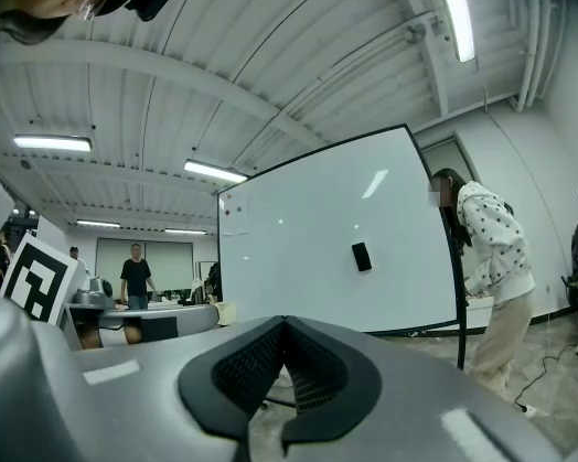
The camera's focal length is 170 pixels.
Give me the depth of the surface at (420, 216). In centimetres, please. 51.2 centimetres.
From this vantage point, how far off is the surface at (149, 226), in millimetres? It's about 3674 millimetres away.
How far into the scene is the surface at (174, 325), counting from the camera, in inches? Approximately 4.5 inches.
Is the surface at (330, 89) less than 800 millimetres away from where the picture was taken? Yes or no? no
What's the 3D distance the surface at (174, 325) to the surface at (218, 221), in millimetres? About 922 millimetres.
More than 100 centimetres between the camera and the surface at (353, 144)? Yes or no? no
